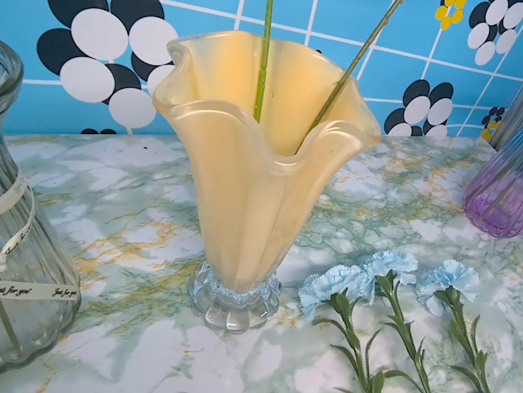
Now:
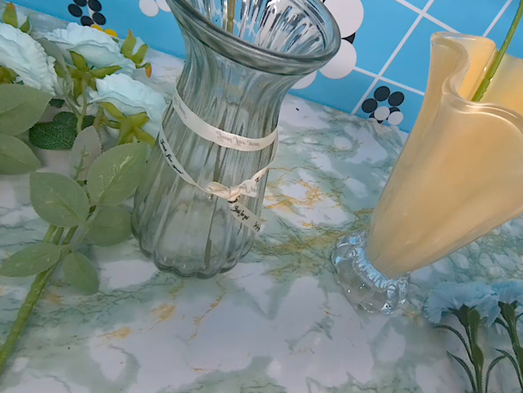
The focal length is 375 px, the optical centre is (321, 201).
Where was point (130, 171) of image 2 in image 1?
out of view
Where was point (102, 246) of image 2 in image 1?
out of view
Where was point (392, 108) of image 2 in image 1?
hidden
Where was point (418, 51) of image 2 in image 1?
hidden
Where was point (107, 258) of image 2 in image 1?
out of view
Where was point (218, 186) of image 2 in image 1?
out of view
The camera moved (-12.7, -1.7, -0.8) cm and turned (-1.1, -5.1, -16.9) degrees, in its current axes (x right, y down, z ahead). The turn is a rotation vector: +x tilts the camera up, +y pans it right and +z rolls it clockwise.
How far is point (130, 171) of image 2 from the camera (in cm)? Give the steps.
Match in image 1: out of view, so can't triangulate
Estimated depth ≈ 29.2 cm
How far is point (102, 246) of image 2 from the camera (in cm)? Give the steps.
Match in image 1: out of view, so can't triangulate
Estimated depth ≈ 30.0 cm
